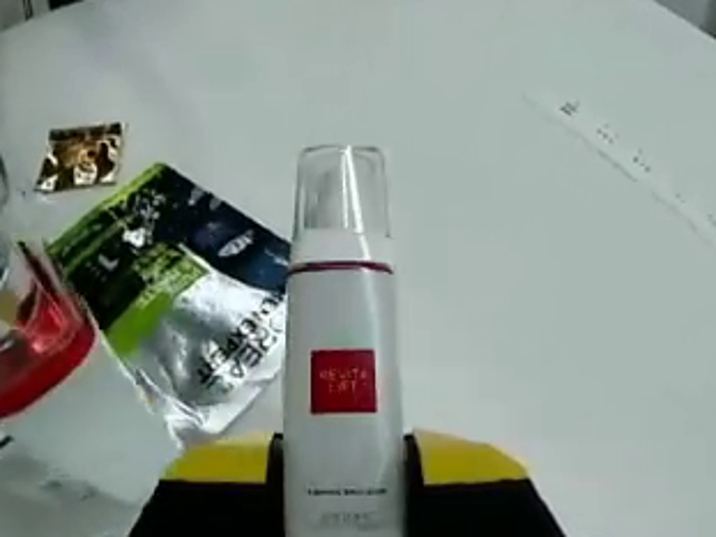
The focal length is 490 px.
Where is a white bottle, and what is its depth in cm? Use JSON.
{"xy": [344, 404], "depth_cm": 10.7}
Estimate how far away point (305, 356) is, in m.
0.114
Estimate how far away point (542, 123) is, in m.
0.381
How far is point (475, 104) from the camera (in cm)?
38.7
